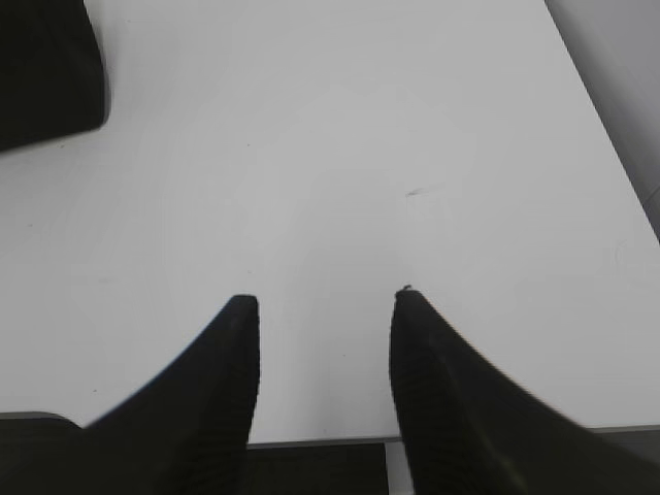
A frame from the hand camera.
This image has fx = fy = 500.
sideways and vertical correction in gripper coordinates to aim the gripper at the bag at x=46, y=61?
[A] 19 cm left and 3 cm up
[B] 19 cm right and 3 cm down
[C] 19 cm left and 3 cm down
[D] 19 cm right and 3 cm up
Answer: A
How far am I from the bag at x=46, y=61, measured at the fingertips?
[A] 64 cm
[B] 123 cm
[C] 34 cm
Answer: C
